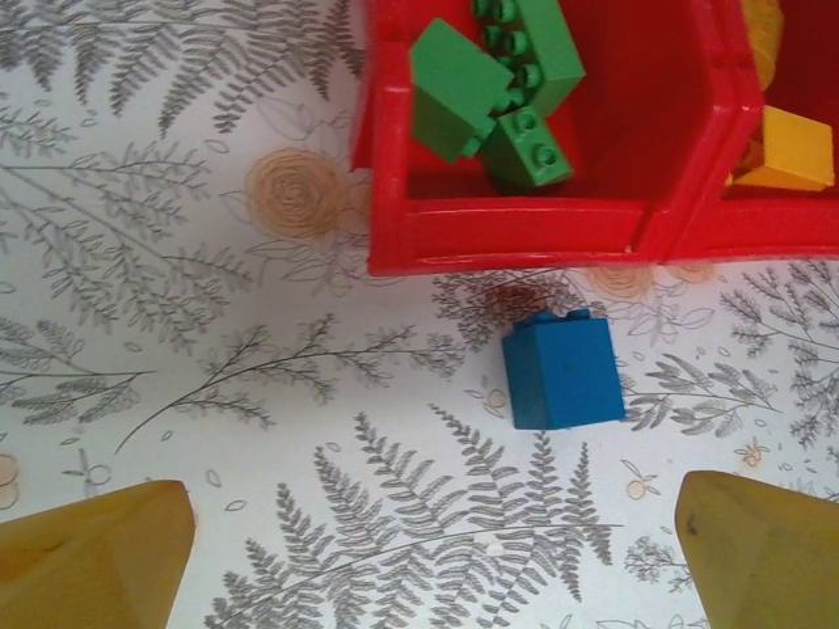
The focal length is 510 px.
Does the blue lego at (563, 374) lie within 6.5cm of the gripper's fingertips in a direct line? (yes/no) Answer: no
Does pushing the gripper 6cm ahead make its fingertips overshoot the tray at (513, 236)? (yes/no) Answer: no
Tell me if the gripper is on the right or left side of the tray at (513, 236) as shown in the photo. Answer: left
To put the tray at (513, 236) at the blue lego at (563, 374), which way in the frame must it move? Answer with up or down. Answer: down
